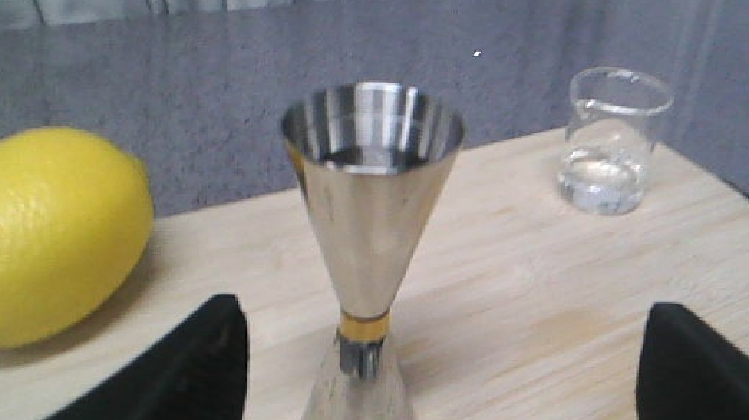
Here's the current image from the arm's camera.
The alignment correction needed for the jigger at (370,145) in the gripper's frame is two centimetres left and zero centimetres up.
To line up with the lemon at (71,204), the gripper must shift left.
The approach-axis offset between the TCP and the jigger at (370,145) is eight centimetres.
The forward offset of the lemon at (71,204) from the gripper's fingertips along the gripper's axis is twelve centimetres.
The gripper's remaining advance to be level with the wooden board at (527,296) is sixteen centimetres.
